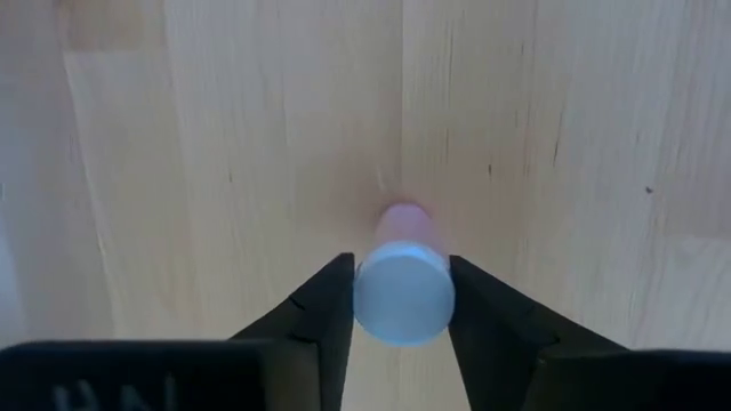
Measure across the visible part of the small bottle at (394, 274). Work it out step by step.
True size ≈ 2.3 cm
Edges: (355, 274), (450, 274)
Apparent size = 450 − 355 = 95 px
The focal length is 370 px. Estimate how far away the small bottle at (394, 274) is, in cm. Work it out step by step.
Distance = focal length × true size ÷ apparent size = 370 × 2.3 ÷ 95 = 9.0 cm
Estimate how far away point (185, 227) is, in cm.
16.3
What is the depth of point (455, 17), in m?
0.130
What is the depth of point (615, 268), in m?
0.145
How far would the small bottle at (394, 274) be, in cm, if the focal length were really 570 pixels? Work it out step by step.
Distance = focal length × true size ÷ apparent size = 570 × 2.3 ÷ 95 = 13.8 cm
